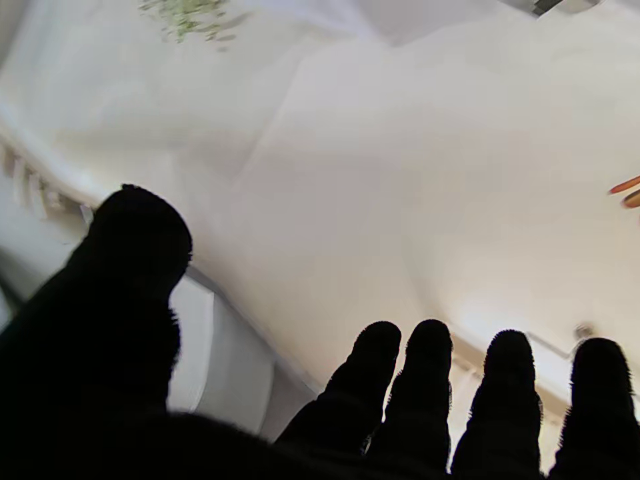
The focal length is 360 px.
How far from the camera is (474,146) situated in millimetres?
420

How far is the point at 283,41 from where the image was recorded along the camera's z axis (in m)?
0.498

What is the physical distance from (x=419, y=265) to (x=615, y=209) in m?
0.233

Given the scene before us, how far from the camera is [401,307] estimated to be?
461mm

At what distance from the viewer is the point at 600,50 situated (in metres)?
0.380

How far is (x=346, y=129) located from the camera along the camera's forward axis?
1.528 feet

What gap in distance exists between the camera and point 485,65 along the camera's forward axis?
41.5 centimetres

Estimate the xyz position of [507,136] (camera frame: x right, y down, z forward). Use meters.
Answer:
(0.223, -0.124, 0.410)

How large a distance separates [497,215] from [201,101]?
0.446 meters

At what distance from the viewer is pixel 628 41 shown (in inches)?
14.50

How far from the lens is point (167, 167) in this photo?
60.3 cm

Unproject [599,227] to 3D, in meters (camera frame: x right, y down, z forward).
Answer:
(0.322, -0.014, 0.384)

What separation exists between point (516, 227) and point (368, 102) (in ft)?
0.778

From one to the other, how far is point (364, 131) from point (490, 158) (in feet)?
0.517

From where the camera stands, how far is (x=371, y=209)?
45.9 centimetres

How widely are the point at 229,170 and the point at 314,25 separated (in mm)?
226

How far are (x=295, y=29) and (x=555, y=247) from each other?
1.412ft

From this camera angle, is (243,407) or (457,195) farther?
(243,407)

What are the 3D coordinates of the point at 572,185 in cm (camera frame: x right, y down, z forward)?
(29.4, -6.4, 39.2)

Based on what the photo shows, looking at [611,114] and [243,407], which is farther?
[243,407]
